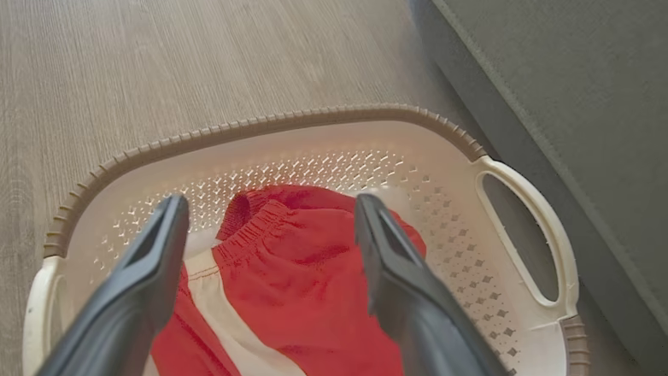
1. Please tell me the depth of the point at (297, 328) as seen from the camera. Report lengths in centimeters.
30.3 centimeters
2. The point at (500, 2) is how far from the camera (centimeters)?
38.1 centimeters
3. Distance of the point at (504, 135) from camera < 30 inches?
yes
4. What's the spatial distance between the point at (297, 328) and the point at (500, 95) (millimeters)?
287 millimeters
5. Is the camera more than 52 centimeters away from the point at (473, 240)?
no
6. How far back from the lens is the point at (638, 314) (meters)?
0.373 meters
